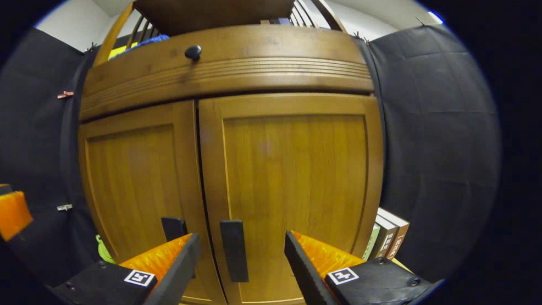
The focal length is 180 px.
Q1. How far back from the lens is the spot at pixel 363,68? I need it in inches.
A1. about 9.6 in

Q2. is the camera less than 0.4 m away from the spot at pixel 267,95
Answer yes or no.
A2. yes

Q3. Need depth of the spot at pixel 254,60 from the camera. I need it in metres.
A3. about 0.223 m

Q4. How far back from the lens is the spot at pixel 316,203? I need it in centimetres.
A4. about 24.0 cm

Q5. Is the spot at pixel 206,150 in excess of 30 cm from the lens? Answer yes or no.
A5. no

